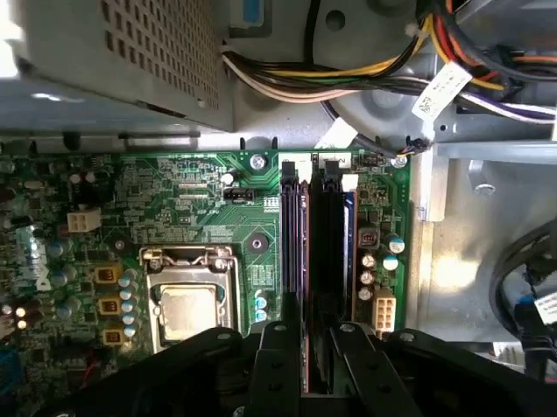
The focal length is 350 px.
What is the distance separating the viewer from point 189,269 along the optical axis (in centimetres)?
18.5

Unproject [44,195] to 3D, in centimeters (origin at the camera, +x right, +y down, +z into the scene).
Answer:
(-12.5, -0.7, 18.3)

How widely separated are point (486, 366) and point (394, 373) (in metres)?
0.023

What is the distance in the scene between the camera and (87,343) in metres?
0.199

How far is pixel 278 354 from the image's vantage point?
9.7cm

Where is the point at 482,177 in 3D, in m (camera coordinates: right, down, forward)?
(0.100, -0.015, 0.169)

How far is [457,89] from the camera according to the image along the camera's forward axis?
0.145 metres

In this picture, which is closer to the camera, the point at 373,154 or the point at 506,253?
the point at 373,154

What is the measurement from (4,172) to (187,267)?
10.8 cm

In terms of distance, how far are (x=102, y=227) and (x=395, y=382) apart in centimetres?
16.5

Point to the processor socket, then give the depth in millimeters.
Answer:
(186, 302), 188 millimeters

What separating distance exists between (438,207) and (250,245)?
104 millimetres

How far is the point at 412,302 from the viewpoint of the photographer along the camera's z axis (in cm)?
20.4

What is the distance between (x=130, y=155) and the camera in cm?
17.9

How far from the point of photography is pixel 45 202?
0.604 feet

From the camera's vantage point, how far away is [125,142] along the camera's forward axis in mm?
183

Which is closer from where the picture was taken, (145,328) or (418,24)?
(418,24)

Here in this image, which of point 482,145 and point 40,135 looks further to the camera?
point 40,135
